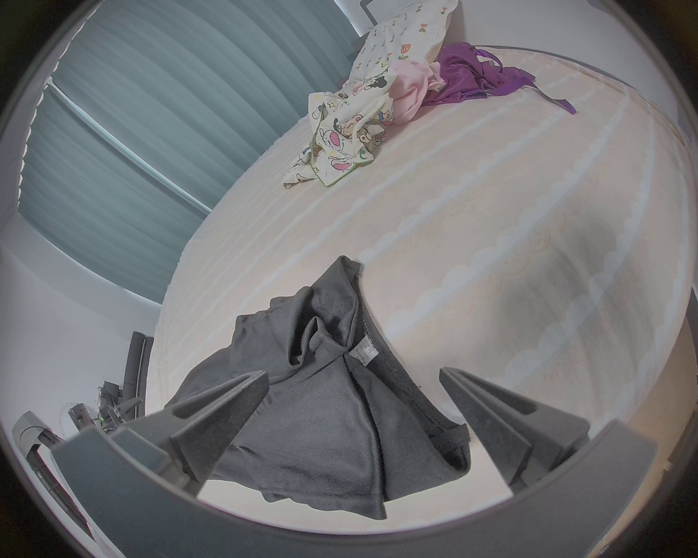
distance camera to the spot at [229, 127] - 0.98 m
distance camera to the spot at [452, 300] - 0.13 m
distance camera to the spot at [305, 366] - 0.16 m
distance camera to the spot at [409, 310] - 0.15 m
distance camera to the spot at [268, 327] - 0.21 m
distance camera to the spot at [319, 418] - 0.13 m
